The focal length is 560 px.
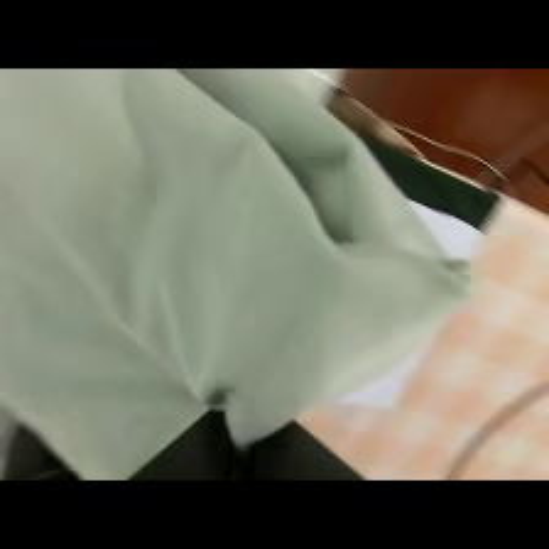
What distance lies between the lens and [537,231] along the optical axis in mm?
485

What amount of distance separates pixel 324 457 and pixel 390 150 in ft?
1.07

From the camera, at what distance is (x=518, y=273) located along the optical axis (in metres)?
0.50

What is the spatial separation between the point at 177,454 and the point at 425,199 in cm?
35.7

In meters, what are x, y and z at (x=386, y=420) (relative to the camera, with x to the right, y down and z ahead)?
(0.138, 0.107, 0.524)

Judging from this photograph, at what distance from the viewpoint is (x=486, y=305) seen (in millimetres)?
502

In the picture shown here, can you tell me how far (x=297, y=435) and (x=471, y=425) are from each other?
0.46 metres

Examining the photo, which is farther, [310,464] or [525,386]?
[525,386]

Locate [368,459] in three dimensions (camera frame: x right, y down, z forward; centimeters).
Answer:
(12.4, 14.6, 53.5)

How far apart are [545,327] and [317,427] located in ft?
0.78

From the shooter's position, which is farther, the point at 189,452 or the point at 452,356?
the point at 452,356

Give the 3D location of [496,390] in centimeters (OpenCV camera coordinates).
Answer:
(25.1, 8.3, 54.7)

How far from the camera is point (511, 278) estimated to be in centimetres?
49.7

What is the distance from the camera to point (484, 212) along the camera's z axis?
46.1 cm

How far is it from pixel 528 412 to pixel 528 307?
123 millimetres

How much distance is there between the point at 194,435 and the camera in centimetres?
15.8

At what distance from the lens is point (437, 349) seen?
1.666ft

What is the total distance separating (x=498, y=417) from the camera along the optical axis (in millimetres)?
562

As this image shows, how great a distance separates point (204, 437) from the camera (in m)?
0.16

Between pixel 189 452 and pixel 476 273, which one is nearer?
pixel 189 452

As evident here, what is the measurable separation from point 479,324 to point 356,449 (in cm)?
16.0
